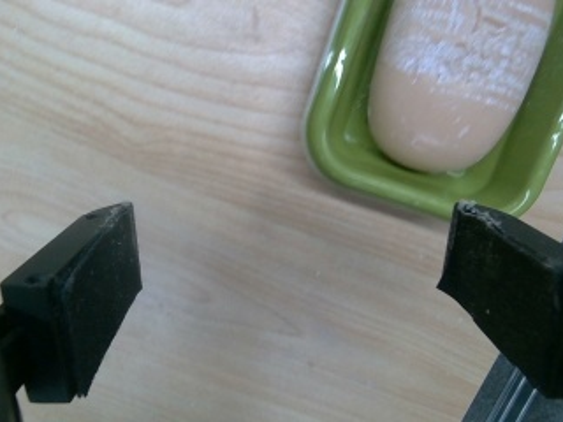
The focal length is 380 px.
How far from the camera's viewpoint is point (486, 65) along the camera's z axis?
0.136m

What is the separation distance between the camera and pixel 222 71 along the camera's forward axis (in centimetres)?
16.7

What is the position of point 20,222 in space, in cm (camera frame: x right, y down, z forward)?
(-12.4, 0.5, 17.7)

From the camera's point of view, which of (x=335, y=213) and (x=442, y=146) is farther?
(x=335, y=213)

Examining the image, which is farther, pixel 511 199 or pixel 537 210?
pixel 537 210

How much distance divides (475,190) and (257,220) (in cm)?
9.3

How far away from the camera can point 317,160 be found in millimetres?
137

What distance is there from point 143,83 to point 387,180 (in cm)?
11.3

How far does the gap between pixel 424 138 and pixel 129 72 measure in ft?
0.416

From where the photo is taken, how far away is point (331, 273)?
18.7cm

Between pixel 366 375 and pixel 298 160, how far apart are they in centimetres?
11.6

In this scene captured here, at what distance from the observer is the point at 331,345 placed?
0.195m

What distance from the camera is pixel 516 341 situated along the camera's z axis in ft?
0.251

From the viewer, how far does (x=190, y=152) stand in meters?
0.173

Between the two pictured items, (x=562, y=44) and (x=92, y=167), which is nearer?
(x=562, y=44)

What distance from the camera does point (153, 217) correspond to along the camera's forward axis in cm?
17.8

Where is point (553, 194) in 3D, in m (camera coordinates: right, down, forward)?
(0.129, -0.008, 0.184)

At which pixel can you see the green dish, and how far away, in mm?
(347, 132), 154 mm
